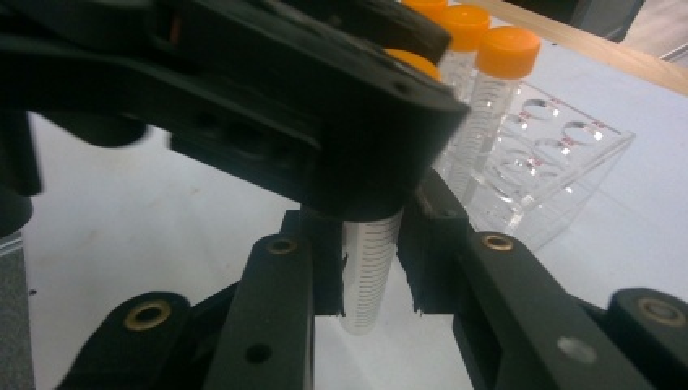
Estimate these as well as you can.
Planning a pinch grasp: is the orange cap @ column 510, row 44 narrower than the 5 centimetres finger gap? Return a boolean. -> True
